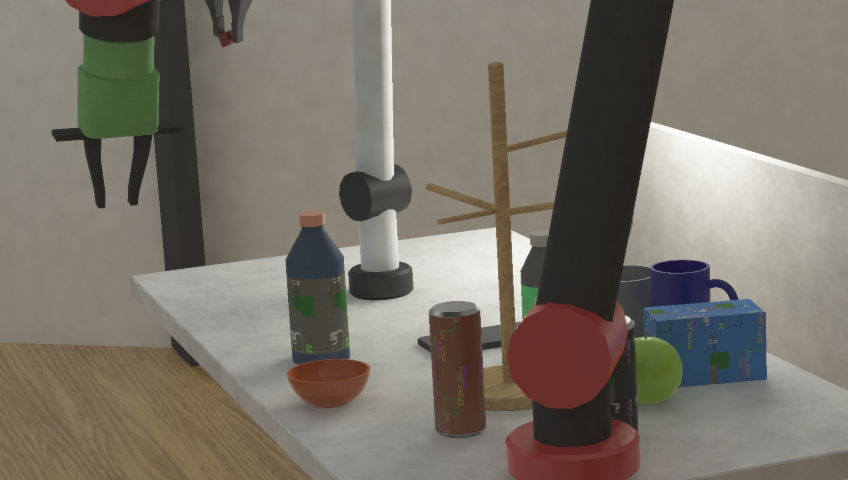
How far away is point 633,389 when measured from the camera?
2.008 m

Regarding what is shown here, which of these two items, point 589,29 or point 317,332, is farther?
point 317,332

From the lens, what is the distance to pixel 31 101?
547.4 centimetres

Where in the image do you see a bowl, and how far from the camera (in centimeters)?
[329,381], 223.3 centimeters

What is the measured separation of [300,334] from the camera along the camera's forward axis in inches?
92.24

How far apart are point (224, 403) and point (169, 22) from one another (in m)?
0.986

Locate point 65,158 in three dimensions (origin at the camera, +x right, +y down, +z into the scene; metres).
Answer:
(-0.981, -0.223, 5.483)

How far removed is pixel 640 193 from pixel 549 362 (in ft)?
3.859

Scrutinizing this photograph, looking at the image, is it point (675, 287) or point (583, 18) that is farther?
point (583, 18)

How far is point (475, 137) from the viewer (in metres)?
5.130

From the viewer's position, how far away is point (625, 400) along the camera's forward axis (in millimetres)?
2000

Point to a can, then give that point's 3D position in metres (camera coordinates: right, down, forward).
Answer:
(457, 369), at (0.034, 0.132, 2.037)

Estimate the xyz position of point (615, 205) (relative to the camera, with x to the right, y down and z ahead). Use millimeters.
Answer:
(176, -32, 1846)

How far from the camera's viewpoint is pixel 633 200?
1.862m

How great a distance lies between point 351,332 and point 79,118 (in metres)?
0.632

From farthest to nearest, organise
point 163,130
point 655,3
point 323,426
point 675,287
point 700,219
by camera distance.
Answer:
point 700,219 > point 675,287 > point 323,426 > point 163,130 > point 655,3

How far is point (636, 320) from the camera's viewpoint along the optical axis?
7.723 feet

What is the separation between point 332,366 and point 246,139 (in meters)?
3.126

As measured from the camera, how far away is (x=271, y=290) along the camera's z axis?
2.720 metres
